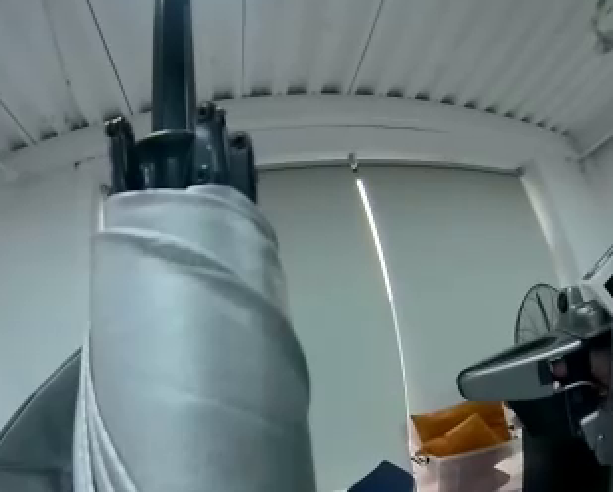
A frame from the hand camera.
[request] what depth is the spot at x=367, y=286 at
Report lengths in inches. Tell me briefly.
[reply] In this image, the depth of the spot at x=367, y=286 is roughly 76.3 inches.
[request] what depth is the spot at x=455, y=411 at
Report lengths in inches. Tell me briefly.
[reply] In this image, the depth of the spot at x=455, y=411 is roughly 58.4 inches.
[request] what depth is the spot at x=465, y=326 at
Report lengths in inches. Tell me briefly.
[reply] In this image, the depth of the spot at x=465, y=326 is roughly 79.2 inches.
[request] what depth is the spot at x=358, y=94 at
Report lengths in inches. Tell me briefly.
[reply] In this image, the depth of the spot at x=358, y=94 is roughly 87.9 inches.
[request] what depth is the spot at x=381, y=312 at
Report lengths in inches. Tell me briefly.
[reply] In this image, the depth of the spot at x=381, y=312 is roughly 74.4 inches.
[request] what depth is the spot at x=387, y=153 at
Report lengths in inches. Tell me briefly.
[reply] In this image, the depth of the spot at x=387, y=153 is roughly 91.6 inches.
